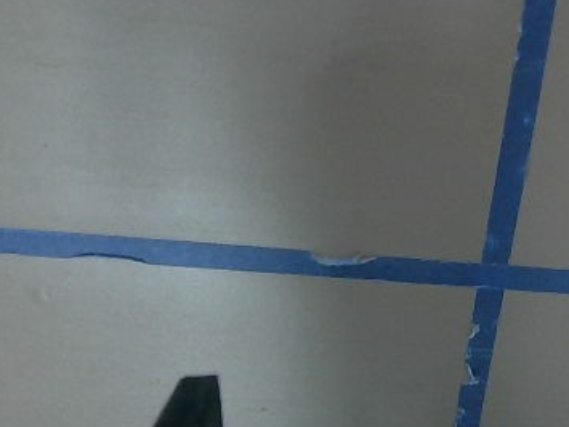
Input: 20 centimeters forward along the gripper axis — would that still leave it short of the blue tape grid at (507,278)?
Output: no
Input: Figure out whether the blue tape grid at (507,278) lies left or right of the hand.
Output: right
